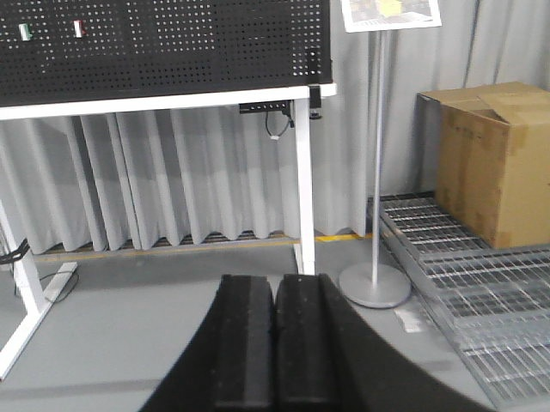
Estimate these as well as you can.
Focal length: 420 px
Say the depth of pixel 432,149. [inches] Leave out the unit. 82.2
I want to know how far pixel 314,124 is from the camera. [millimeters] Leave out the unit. 1890
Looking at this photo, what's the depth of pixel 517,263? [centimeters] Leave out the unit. 152.4
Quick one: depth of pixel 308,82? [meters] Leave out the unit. 1.132
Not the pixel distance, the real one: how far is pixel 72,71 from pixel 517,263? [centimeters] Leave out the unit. 154.6
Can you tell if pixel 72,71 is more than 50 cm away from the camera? Yes.
